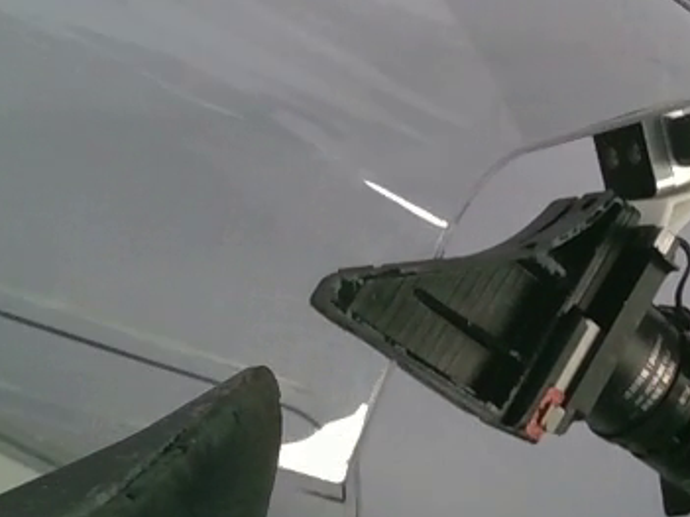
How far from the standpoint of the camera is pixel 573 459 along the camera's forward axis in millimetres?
627

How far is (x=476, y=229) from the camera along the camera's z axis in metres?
0.56

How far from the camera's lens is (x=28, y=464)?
0.65 meters

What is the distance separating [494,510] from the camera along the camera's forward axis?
66.7cm

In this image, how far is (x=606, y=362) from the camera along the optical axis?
0.30 m

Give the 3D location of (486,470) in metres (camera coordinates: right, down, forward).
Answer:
(0.111, 0.166, 0.649)

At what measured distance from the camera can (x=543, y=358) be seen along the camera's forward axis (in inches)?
11.97

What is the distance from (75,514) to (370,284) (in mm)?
221

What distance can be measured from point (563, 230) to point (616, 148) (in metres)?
0.06

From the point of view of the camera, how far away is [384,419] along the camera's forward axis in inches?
25.43

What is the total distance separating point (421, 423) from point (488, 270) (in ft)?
1.15

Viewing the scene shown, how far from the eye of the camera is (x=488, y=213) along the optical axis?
1.808 feet

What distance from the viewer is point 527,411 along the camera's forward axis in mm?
296

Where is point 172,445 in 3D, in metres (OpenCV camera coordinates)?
(-0.021, 0.023, 0.110)

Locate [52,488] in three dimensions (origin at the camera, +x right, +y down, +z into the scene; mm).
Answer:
(-31, 25, 99)
